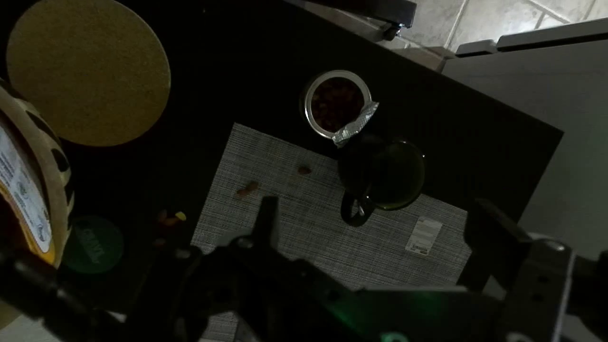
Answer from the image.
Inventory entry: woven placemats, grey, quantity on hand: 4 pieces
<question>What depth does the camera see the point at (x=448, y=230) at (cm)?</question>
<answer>57.9</answer>
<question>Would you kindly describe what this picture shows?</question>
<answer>A dimly lit dark table seen from above holds a grey placemat, an open can with peeled foil, a dark mug, a few scattered nut-like pieces and some round items, with parts of a gripper in the foreground.</answer>
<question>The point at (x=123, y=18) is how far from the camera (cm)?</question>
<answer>42.6</answer>
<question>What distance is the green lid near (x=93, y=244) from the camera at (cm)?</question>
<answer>49.2</answer>
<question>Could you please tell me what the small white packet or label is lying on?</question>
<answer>A grey woven placemat</answer>
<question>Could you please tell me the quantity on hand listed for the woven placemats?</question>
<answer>4 pieces</answer>
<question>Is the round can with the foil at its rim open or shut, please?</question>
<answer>Open</answer>
